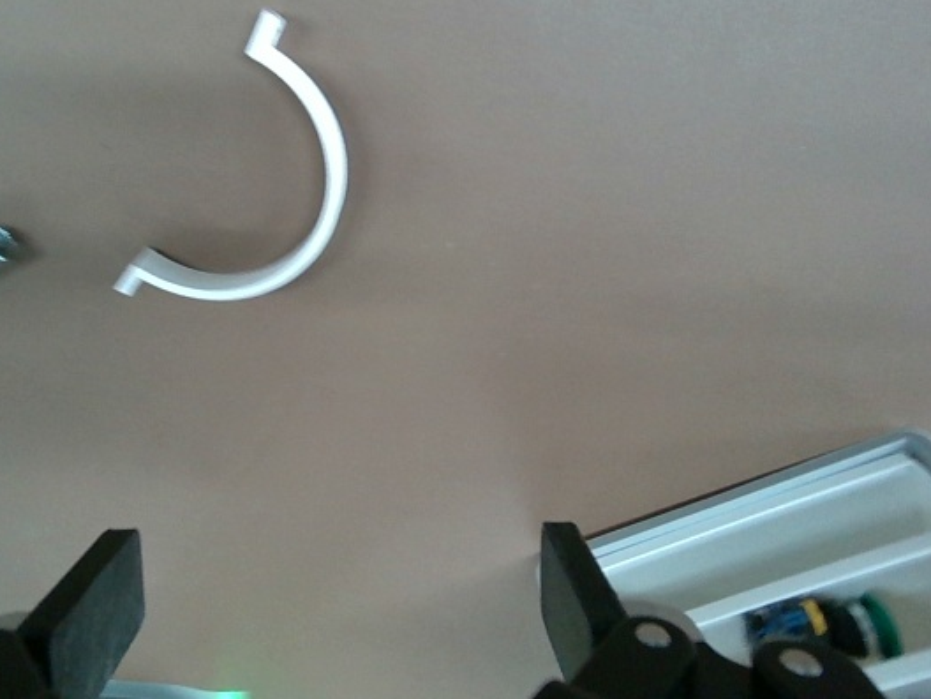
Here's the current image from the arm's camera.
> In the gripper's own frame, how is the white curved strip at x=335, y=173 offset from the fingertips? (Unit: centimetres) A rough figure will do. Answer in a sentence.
It's 2 cm to the left, 10 cm up and 24 cm forward.
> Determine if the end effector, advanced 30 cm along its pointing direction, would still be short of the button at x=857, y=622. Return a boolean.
false
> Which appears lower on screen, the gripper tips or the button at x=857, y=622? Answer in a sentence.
In the camera image, the button at x=857, y=622 appears lower than the gripper tips.
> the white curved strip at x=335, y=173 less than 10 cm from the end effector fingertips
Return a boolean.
false
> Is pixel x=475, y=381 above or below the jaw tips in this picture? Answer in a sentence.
In the picture, pixel x=475, y=381 is above the jaw tips.
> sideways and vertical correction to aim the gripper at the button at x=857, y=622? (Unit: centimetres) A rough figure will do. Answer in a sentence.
To center the button at x=857, y=622 on the tool axis, the gripper moves 29 cm to the right and 16 cm down.
